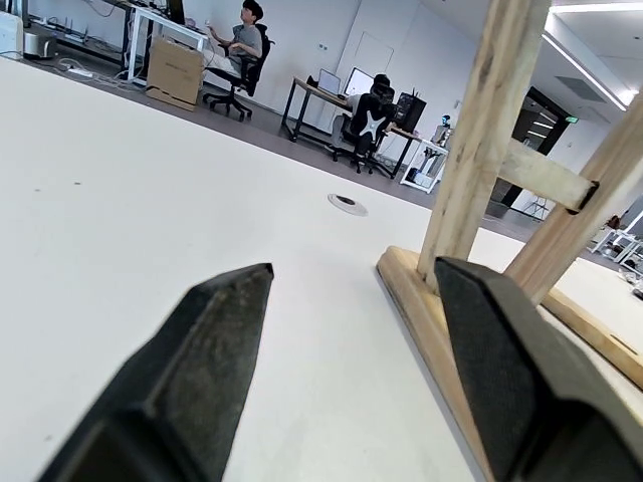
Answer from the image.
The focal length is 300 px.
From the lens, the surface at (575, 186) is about 21 cm away.
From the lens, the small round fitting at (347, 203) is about 46 cm away.
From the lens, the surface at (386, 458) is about 15 cm away.
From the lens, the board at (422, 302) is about 23 cm away.
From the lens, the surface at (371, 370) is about 19 cm away.
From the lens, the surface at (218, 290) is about 7 cm away.
